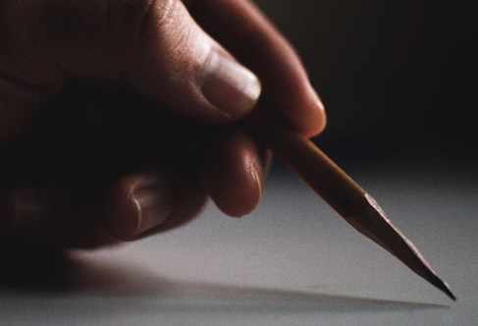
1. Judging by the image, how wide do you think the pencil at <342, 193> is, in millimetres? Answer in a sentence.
To grasp the pencil at <342, 193>, the gripper must open about 7 millimetres.
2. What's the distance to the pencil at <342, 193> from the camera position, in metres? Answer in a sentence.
The depth of the pencil at <342, 193> is 0.244 metres.
